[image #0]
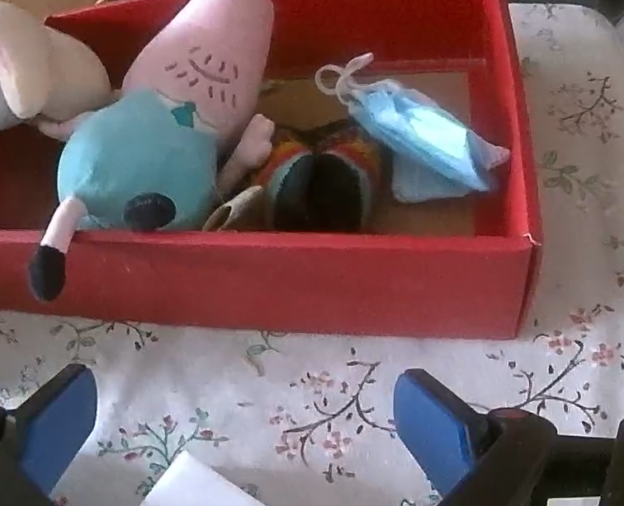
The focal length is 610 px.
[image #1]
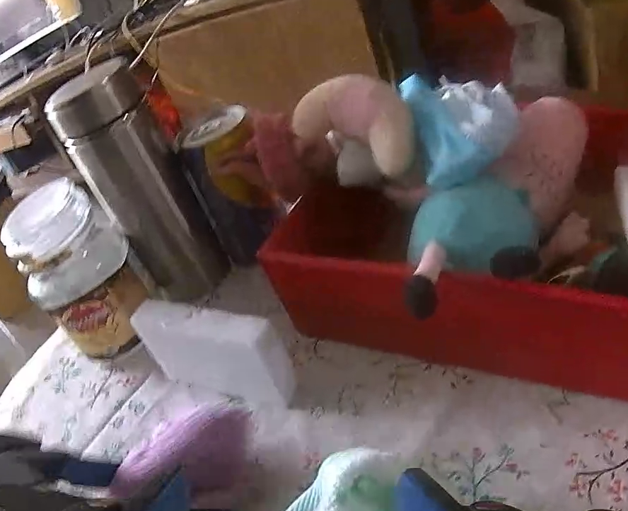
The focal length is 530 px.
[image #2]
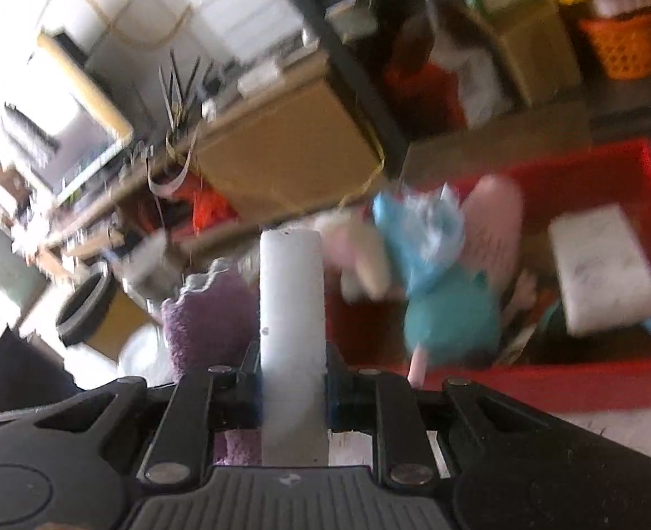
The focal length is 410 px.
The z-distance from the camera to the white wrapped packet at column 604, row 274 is 0.204 meters.
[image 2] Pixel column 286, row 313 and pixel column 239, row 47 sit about 1.062 meters from each other.
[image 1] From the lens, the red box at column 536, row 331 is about 0.228 meters away.
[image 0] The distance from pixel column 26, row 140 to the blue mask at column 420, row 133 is 0.227 meters.
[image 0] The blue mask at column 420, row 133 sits 0.244 meters from the camera.
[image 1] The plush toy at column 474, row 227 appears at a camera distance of 0.252 meters.
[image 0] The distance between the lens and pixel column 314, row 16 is 0.330 meters.
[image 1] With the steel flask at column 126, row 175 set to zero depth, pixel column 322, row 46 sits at 0.400 meters.
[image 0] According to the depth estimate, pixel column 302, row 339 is 0.265 meters from the camera.
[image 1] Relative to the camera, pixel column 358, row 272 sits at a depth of 0.263 meters.
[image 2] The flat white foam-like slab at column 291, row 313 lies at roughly 0.112 meters from the camera.
